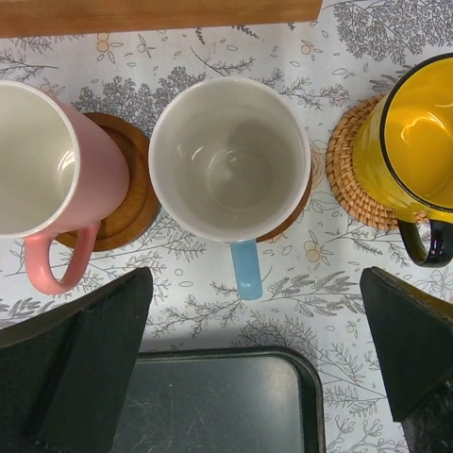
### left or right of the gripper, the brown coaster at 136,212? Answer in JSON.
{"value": "left"}

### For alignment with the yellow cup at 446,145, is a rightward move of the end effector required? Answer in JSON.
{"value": true}

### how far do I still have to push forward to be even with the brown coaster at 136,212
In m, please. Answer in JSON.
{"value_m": 0.114}

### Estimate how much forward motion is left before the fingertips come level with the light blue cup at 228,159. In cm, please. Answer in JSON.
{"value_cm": 14.4}

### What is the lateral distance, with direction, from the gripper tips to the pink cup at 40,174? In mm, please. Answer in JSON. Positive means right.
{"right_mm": -153}

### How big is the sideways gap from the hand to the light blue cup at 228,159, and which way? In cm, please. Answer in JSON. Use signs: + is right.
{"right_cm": -2.3}

